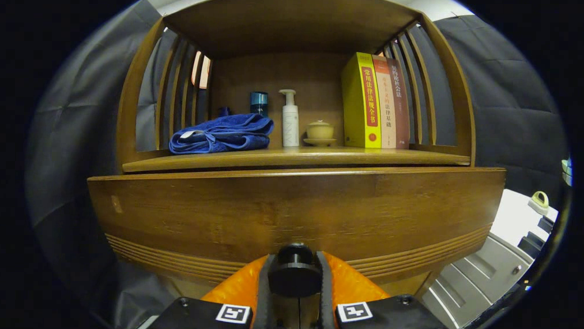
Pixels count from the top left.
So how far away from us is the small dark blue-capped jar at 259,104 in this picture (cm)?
54.2
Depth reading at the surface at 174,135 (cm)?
34.1
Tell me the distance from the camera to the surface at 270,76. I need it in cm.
58.7
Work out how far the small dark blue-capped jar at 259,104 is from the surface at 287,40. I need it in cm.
27.8
